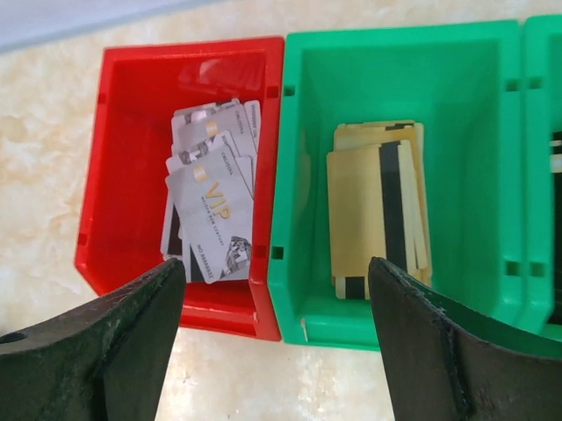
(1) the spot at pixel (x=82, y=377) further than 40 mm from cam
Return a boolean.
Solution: true
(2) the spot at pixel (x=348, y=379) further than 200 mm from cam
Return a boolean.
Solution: true
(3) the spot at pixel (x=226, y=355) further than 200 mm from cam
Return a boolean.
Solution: true
